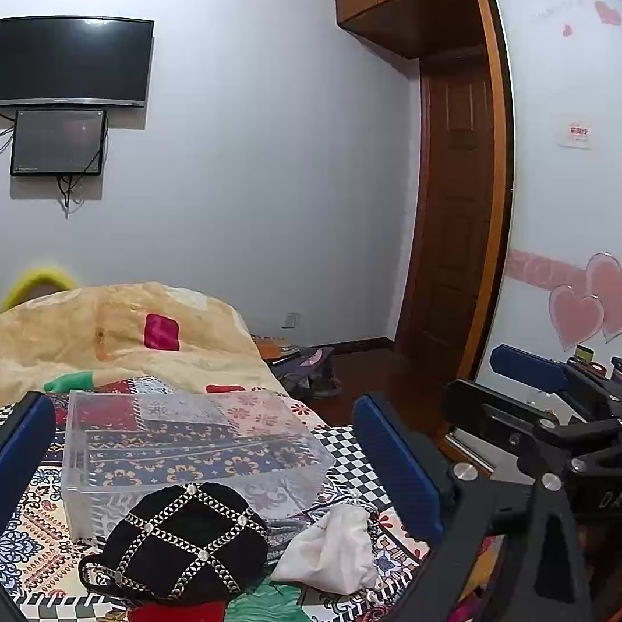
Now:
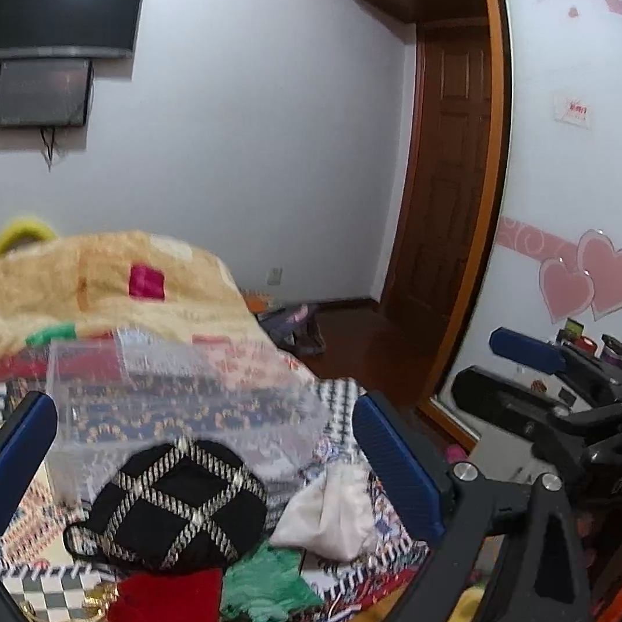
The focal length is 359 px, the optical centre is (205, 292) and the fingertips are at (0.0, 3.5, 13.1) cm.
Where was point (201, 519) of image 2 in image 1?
[206, 555]
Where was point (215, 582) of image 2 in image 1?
[218, 613]
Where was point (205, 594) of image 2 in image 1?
out of view
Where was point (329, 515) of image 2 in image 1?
[329, 552]
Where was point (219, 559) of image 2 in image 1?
[223, 592]
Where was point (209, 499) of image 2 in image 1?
[215, 537]
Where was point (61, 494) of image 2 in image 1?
[78, 532]
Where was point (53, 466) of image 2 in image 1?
[71, 505]
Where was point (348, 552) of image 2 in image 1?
[347, 587]
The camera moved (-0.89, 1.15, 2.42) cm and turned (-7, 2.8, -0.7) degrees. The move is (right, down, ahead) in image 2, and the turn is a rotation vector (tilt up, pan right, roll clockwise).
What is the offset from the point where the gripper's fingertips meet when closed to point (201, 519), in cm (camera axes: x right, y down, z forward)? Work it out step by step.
Same point in image 1: (206, 555)
Lens distortion: too large to triangulate
Depth by eye ≈ 19.7 cm
Right of the camera ≈ -0.2 cm
Down from the camera ≈ 14.6 cm
Offset = (right, down, depth) − fingertips = (-0.2, 14.6, 19.7) − (0.0, 3.5, 13.1) = (-0.2, 11.1, 6.6) cm
If I closed now, would that point be between the fingertips? no
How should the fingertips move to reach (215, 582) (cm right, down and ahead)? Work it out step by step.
Same point in image 1: (218, 613)
Lens distortion: too large to triangulate
Depth by eye ≈ 17.0 cm
Right of the camera ≈ 0.6 cm
Down from the camera ≈ 18.2 cm
Offset = (right, down, depth) − fingertips = (0.6, 18.2, 17.0) − (0.0, 3.5, 13.1) = (0.6, 14.7, 3.9) cm
If I closed now, would that point be between the fingertips? no
